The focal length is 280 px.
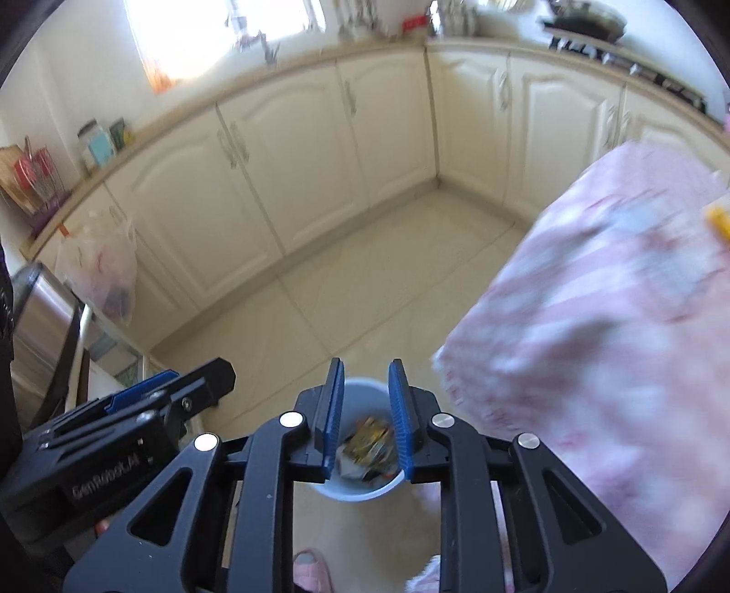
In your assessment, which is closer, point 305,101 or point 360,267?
point 305,101

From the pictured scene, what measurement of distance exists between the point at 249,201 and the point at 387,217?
2.107ft

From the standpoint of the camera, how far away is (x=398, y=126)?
1.023 meters

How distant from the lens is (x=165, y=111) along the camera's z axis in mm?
863

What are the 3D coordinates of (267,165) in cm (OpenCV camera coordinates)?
(-33.2, -44.8, 85.2)

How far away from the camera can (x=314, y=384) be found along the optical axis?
0.848 meters

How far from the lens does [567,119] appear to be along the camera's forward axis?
57.6 centimetres

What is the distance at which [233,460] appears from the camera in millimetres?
64

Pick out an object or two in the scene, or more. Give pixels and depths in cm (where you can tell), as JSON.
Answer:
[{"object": "bin", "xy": [361, 490]}, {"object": "pink slipper", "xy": [310, 569]}, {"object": "wrappers", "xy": [370, 445], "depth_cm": 60.9}, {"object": "clear plastic bag", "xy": [105, 269]}, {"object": "metal appliance", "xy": [41, 310]}]

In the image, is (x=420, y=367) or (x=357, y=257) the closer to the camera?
(x=420, y=367)

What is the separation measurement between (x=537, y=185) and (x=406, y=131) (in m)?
0.592

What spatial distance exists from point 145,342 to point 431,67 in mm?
1691

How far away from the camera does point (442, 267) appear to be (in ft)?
3.416

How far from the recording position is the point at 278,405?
822 millimetres

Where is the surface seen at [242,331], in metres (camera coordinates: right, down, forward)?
(-0.476, 0.136, 1.032)

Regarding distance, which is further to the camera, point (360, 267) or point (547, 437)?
point (360, 267)

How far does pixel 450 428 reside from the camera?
0.243 feet

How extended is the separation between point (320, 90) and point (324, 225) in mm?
563
